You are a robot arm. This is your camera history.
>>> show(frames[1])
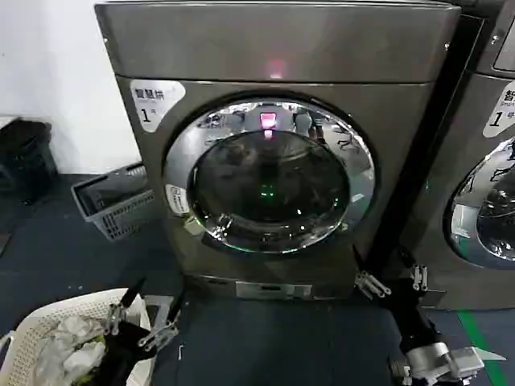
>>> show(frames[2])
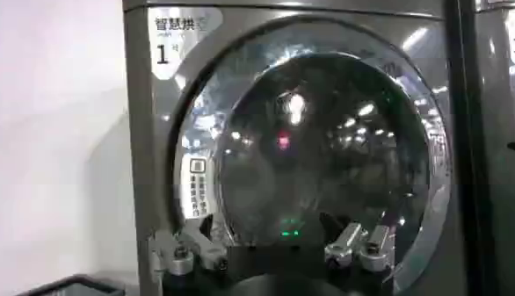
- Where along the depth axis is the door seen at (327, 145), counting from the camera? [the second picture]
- roughly 23.5 inches
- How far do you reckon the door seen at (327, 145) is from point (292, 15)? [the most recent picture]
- roughly 10.4 inches
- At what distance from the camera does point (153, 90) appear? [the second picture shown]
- roughly 19.7 inches
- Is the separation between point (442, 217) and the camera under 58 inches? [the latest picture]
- yes
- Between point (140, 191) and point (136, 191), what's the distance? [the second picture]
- roughly 0.3 inches
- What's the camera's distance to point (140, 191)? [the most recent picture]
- roughly 19.4 inches
